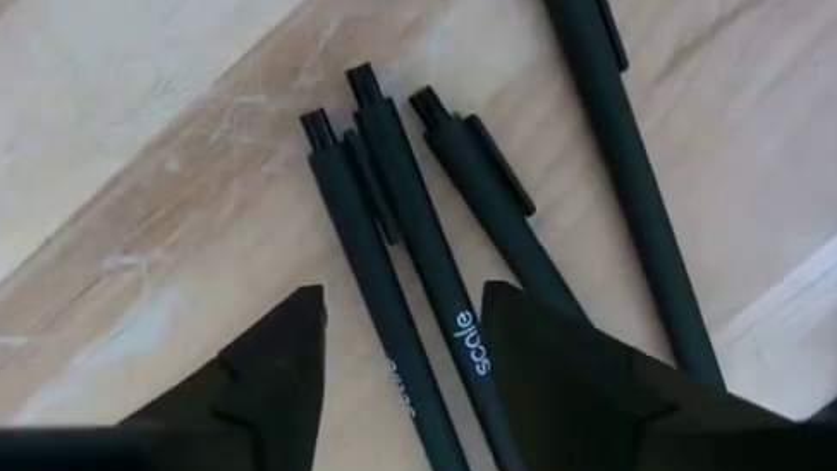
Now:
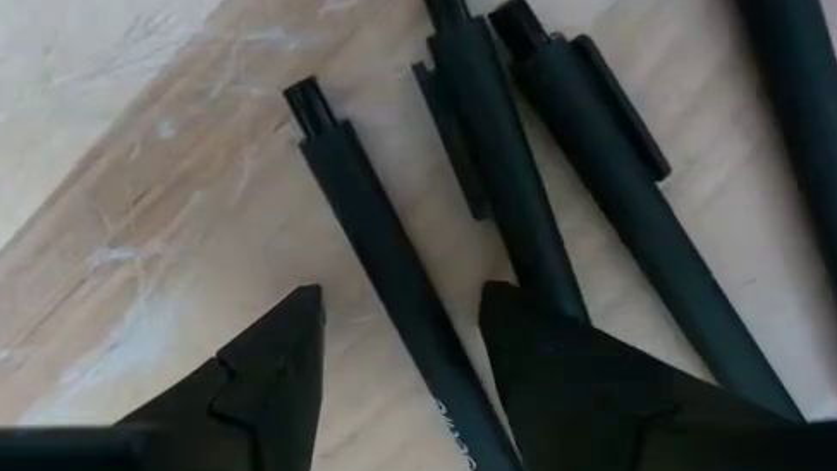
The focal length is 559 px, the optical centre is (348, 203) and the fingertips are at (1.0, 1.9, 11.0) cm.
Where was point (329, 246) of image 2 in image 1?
[295, 252]
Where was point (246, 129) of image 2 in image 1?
[235, 167]
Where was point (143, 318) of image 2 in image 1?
[145, 311]
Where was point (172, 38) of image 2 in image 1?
[184, 97]
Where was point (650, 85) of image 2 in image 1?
[526, 146]
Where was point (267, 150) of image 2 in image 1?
[250, 182]
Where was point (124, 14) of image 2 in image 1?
[148, 79]
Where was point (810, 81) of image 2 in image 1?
[627, 157]
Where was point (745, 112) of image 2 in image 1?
[589, 169]
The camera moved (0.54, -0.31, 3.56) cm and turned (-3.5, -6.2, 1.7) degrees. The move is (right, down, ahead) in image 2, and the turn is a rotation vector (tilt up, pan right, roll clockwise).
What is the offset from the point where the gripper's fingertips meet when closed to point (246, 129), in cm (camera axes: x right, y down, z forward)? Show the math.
Match in image 1: (235, 167)
Lens distortion: small
Without the rotation = (235, 167) rotated by (3.5, 6.2, -1.7) degrees = (295, 136)
Shift in x = 295 - 246 = 49 px
Pixels from centre = 295 - 348 = -53 px
Depth = (focal length × move right - pixels from centre × move ahead) / shift = (559 × 0.54 - (-53) × 3.56) / 49 = (301.86 - (-188.68)) / 49 = 490.54 / 49 = 10.0 cm
Right of the camera = (x - centre x) × depth / focal length = (246 - 348) × 10.0 / 559 = -1.8 cm
Down from the camera = (y - centre y) × depth / focal length = (129 - 203) × 10.0 / 559 = -1.3 cm
Offset = (right, down, depth) - fingertips = (-1.8, -1.3, 10.0) - (1.0, 1.9, 11.0) = (-2.8, -3.2, -1.0) cm
Between the fingers? no
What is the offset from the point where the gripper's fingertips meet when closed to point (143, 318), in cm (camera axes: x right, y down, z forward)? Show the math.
Match in image 1: (145, 311)
Lens distortion: small
Without the rotation = (145, 311) rotated by (3.5, 6.2, -1.7) degrees = (215, 278)
Shift in x = 215 - 143 = 72 px
Pixels from centre = 215 - 348 = -133 px
Depth = (focal length × move right - pixels from centre × move ahead) / shift = (559 × 0.54 - (-133) × 3.56) / 72 = (301.86 - (-473.48)) / 72 = 775.34 / 72 = 10.8 cm
Right of the camera = (x - centre x) × depth / focal length = (143 - 348) × 10.8 / 559 = -4.0 cm
Down from the camera = (y - centre y) × depth / focal length = (318 - 203) × 10.8 / 559 = 2.2 cm
Offset = (right, down, depth) - fingertips = (-4.0, 2.2, 10.8) - (1.0, 1.9, 11.0) = (-5.0, 0.3, -0.2) cm
Between the fingers? maybe
